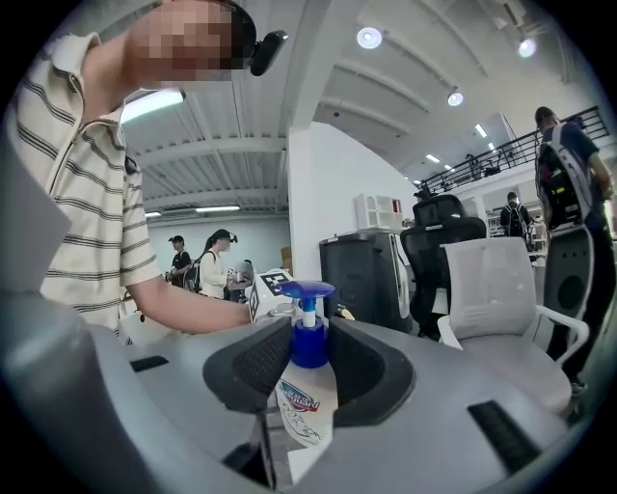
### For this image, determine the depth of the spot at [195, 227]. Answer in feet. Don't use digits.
twelve feet

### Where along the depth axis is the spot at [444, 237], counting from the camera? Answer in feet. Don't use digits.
two feet

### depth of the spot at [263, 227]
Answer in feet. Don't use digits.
fourteen feet

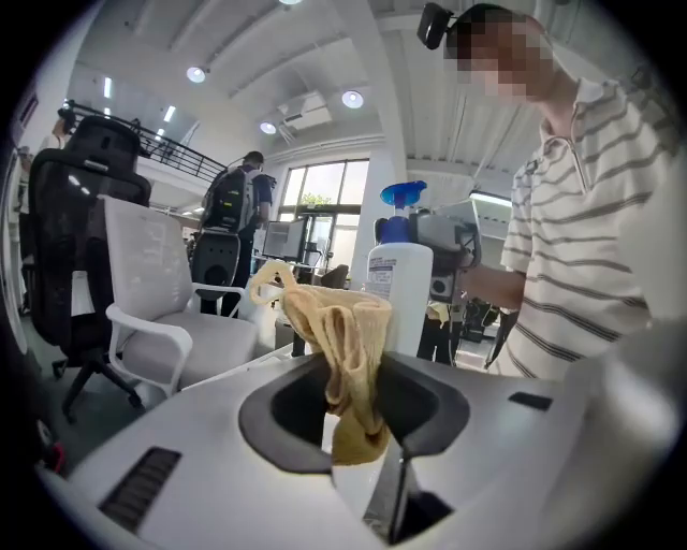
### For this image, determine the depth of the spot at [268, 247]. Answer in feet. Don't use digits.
six feet

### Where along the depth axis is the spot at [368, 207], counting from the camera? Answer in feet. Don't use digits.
fourteen feet

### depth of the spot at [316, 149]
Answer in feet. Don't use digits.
fifteen feet

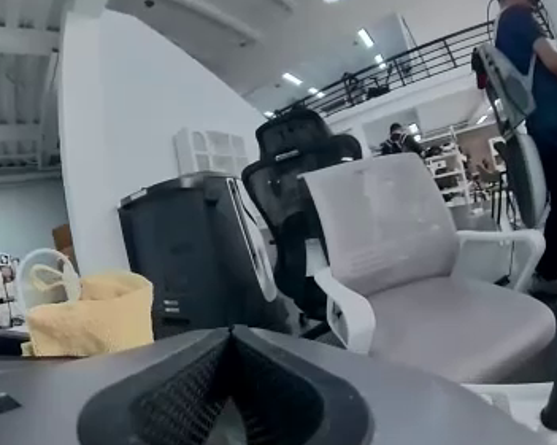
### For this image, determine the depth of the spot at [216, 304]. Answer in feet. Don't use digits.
three feet

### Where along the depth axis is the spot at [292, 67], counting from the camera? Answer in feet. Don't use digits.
nineteen feet

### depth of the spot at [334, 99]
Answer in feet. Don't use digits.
nineteen feet

